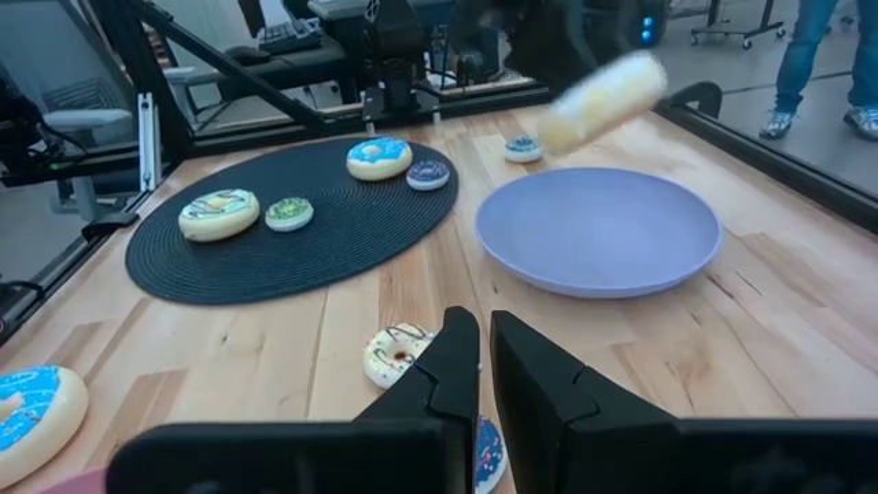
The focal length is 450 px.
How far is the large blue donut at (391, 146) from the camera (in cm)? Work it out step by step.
True size: about 7.6 cm
Edge pixels: (347, 154), (406, 145)
Size in pixels = sqrt((406 - 347)^2 + (154 - 145)^2) = 60 px
Depth = focal length * true size / size in pixels = 450 * 7.6 / 60 = 57.0 cm
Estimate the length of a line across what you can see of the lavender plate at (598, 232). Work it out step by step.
True size: about 18.6 cm
Edge pixels: (478, 232), (720, 232)
Size in pixels = 720 - 478 = 242 px
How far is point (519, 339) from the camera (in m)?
0.09
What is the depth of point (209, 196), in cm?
49.8
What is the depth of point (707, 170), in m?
0.48
